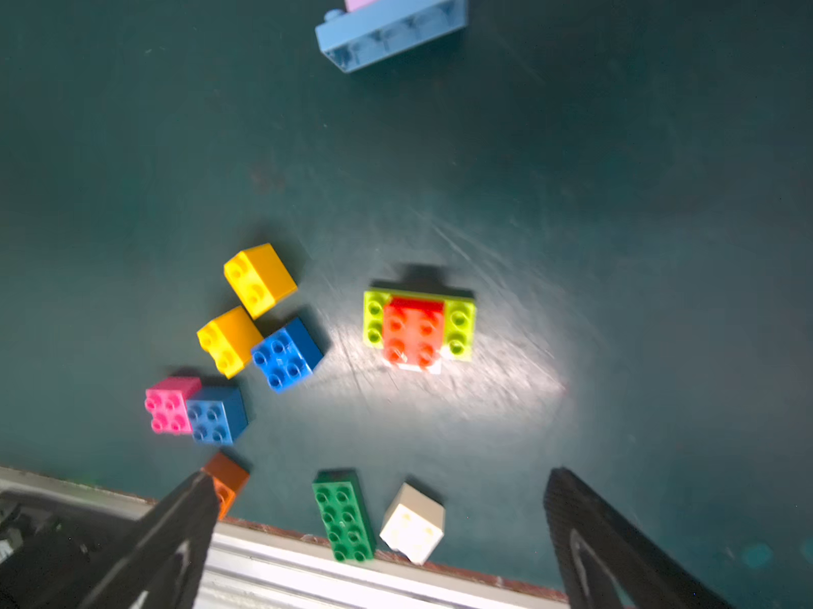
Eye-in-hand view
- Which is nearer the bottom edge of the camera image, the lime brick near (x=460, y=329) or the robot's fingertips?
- The robot's fingertips are closer to the bottom edge than the lime brick near (x=460, y=329).
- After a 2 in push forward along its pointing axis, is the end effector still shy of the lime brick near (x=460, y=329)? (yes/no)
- Yes
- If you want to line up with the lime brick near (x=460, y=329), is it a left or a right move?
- For the lime brick near (x=460, y=329), it's right.
